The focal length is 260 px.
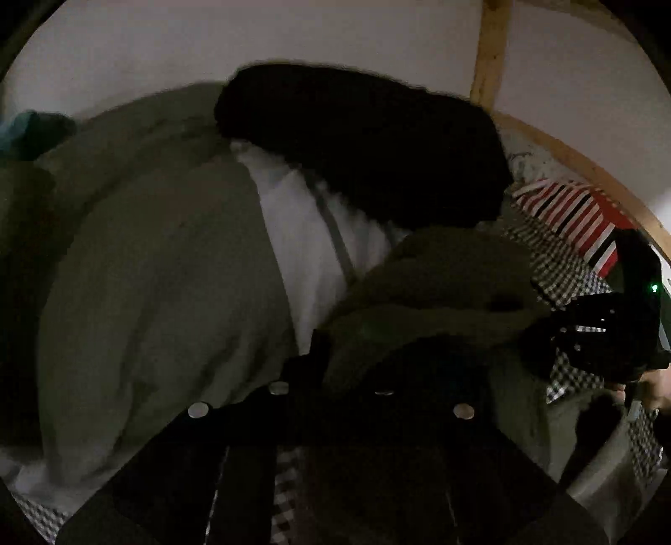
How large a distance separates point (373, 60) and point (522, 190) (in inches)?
24.17

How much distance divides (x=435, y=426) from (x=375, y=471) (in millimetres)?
24

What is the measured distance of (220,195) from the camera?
14.3 centimetres

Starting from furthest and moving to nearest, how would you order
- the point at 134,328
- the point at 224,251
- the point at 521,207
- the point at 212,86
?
the point at 521,207
the point at 212,86
the point at 224,251
the point at 134,328

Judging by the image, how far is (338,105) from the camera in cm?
19.0

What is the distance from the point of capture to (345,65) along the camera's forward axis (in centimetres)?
59.3

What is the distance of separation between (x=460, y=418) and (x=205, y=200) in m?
0.168

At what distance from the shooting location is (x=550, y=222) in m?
0.443

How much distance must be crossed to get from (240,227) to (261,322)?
0.054 m

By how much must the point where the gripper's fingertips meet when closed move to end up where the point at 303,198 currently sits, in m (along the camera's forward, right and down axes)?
(0.030, -0.019, -0.087)

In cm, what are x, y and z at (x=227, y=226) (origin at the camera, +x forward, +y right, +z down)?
(13.3, -5.9, -2.9)

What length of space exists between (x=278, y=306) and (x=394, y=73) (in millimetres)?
927

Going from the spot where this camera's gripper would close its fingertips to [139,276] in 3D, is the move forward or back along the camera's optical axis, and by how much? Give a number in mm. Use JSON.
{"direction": "back", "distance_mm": 28}

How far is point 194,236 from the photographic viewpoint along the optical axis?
0.405ft

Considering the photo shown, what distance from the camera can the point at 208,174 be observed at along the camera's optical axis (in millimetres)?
157

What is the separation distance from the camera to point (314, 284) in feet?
0.466

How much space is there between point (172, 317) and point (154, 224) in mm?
58

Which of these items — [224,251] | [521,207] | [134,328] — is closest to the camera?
[134,328]

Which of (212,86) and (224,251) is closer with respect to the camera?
(224,251)

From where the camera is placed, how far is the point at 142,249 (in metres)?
0.109

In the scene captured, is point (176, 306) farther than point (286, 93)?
No

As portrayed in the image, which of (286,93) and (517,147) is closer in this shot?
(286,93)

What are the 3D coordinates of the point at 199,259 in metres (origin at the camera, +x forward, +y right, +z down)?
(0.120, -0.070, -0.010)

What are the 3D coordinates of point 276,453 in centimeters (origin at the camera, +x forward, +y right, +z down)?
(5.7, -1.6, 4.9)

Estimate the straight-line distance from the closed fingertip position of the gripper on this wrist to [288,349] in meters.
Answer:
0.025

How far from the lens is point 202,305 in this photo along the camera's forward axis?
0.374ft

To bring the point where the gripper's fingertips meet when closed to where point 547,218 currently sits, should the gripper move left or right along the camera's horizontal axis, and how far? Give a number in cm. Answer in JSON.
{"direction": "right", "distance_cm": 52.2}
